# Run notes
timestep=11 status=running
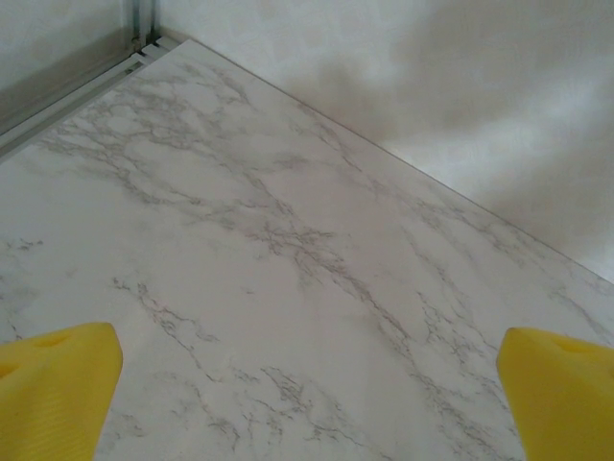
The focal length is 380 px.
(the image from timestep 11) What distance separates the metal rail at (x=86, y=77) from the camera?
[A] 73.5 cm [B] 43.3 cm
B

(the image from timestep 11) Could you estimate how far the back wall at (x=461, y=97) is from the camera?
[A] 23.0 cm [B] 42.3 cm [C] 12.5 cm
B

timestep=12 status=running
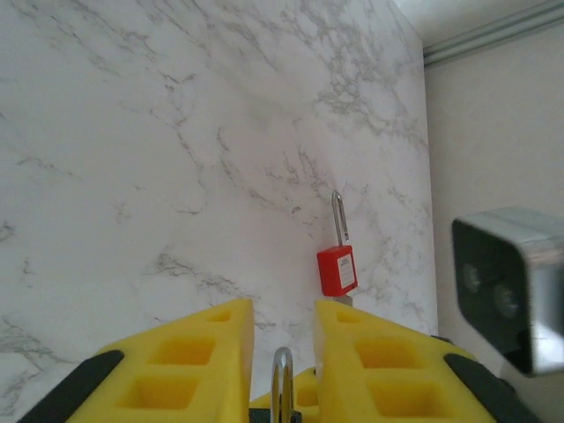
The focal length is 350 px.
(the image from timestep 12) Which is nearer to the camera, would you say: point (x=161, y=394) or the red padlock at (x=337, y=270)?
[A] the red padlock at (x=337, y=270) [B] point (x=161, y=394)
B

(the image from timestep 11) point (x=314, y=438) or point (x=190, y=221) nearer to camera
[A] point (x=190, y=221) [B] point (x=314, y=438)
B

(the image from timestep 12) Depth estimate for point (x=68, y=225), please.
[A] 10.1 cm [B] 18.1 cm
B

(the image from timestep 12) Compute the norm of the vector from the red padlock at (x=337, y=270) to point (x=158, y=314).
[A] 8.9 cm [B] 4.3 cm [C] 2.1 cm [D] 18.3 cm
D

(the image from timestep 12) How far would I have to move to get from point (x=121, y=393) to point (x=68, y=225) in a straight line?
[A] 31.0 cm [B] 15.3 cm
B

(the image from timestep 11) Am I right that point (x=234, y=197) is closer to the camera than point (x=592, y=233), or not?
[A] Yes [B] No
A

